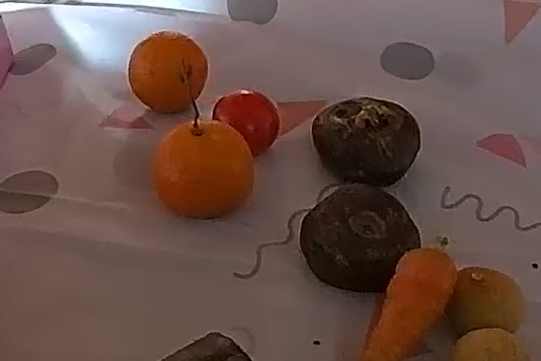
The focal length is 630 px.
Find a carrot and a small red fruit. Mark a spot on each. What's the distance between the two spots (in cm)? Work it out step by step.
Carrot: pixel (423, 279), depth ≈ 20.0 cm
Small red fruit: pixel (243, 110), depth ≈ 27.3 cm
Difference across the image ≈ 9.4 cm
Depth difference = 27.3 - 20.0 = 7.3 cm
Straight-line distance = sqrt(difference across the image^2 + depth difference^2) = sqrt(9.4^2 + 7.3^2) = 11.9 cm
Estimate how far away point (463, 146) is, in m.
0.295
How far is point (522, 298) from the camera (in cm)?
20.8
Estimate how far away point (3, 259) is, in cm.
22.3
